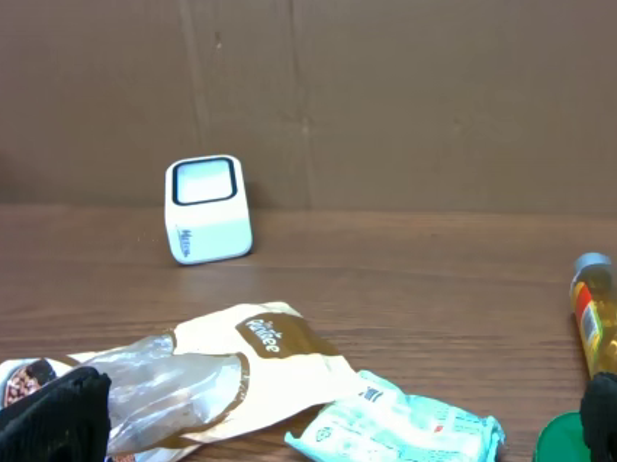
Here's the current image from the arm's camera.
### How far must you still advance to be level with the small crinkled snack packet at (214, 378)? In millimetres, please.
166 mm in the pointing direction.

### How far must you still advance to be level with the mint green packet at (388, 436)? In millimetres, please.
128 mm in the pointing direction.

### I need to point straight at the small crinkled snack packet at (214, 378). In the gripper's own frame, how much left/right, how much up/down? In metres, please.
It's 0.095 m left and 0.151 m down.

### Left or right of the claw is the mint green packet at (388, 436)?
For the mint green packet at (388, 436), it's right.

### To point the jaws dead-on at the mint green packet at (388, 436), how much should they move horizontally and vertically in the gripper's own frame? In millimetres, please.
Go 18 mm right and 160 mm down.

